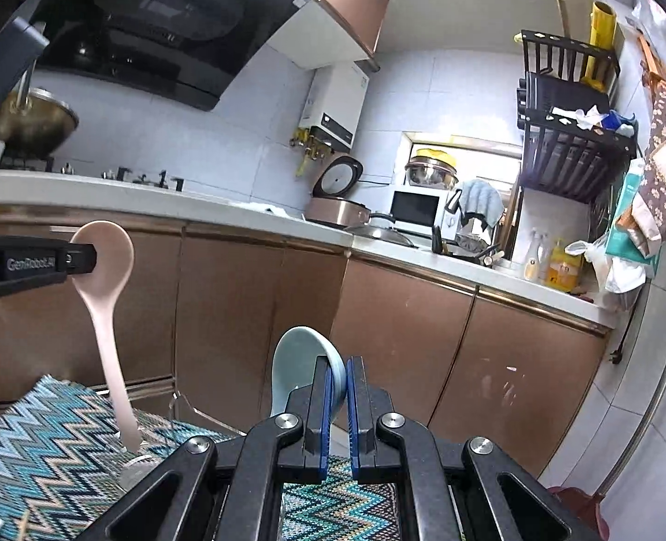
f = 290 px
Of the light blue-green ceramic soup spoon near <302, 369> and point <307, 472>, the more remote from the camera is the light blue-green ceramic soup spoon near <302, 369>.
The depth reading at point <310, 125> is 1297 mm.
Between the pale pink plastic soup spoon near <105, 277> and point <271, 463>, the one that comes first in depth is point <271, 463>.
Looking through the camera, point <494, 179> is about 1273 mm away.
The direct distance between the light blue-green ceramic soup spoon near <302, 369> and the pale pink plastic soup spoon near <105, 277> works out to 148 mm.
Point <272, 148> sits 1281 mm from the camera.
